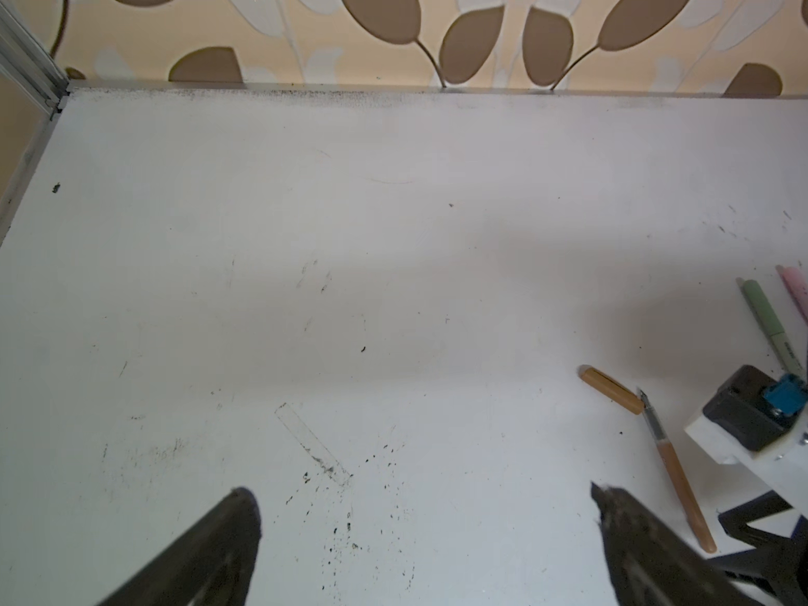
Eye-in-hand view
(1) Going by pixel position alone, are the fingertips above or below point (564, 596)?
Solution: above
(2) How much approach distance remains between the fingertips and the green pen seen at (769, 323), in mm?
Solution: 253
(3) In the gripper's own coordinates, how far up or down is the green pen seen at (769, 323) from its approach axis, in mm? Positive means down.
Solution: 85
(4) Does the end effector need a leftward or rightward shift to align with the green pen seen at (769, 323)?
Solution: right
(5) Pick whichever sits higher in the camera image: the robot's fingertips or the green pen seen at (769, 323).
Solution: the green pen seen at (769, 323)
